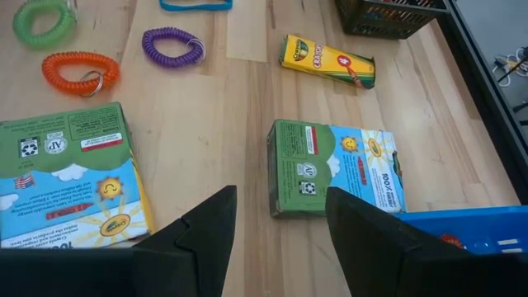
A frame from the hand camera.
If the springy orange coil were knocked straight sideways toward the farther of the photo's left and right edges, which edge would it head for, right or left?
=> right
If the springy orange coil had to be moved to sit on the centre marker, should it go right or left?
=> right
